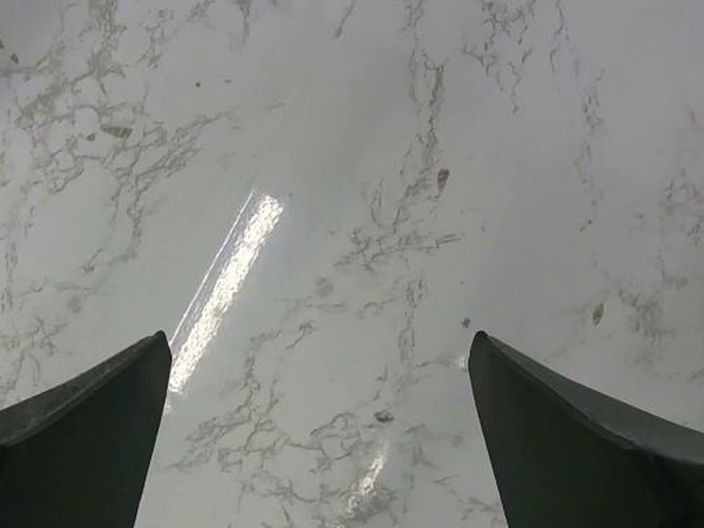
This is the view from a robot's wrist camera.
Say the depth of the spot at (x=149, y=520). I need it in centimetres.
around 39cm
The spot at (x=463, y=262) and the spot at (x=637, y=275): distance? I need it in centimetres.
around 10cm
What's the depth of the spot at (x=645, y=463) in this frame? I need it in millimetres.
around 70mm
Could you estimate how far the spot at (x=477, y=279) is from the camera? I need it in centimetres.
around 35cm
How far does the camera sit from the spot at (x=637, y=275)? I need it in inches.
around 13in
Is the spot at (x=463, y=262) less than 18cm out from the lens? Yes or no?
no
